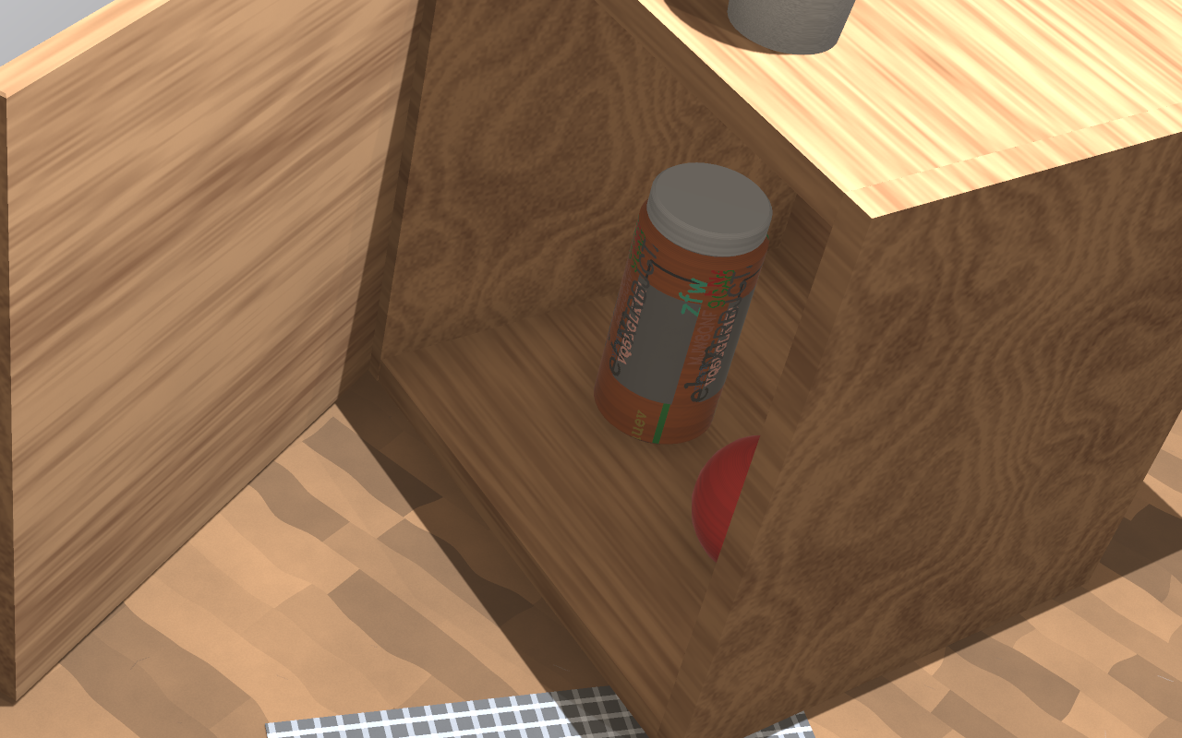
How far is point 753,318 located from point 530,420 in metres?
0.179

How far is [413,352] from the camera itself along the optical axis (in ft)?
3.496

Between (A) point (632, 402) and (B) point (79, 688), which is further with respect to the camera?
(A) point (632, 402)

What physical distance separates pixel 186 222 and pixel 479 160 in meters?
0.233

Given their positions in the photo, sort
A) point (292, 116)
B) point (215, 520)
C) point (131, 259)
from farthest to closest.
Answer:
point (215, 520) > point (292, 116) > point (131, 259)

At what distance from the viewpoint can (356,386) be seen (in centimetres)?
106.1

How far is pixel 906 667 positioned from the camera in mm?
982

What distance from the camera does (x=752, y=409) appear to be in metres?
1.085

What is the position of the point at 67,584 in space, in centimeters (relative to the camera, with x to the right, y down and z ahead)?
(-23.6, 9.7, 85.1)

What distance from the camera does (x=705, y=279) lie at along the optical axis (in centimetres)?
96.2

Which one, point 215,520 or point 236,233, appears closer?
point 236,233

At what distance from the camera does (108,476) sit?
839 mm

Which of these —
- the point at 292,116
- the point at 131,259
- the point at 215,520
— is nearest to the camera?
the point at 131,259

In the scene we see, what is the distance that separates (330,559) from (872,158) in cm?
38.6

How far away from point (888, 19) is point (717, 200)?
0.192m

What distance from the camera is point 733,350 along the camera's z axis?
101.9 cm

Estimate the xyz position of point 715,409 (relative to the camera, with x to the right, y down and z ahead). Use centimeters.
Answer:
(6.9, 2.2, 104.9)

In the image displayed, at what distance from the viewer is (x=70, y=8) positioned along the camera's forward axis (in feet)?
6.316

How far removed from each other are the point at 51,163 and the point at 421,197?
322mm

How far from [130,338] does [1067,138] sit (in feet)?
1.297

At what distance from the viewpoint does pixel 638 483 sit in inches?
40.21

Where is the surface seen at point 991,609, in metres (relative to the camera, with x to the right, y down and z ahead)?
(0.212, 0.127, 0.999)
